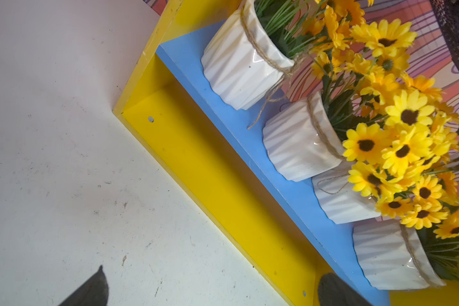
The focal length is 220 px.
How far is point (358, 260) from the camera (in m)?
0.334
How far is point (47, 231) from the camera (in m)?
0.224
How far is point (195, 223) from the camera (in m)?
0.340
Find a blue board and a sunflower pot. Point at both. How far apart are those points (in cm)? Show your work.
Blue board: pixel (179, 52), depth ~ 24.1 cm
Sunflower pot: pixel (239, 73), depth ~ 22.0 cm
Difference across the image ~ 7.1 cm
Depth difference = 24.1 - 22.0 = 2.1 cm
Straight-line distance = sqrt(difference across the image**2 + depth difference**2) = sqrt(7.1**2 + 2.1**2) = 7.4 cm
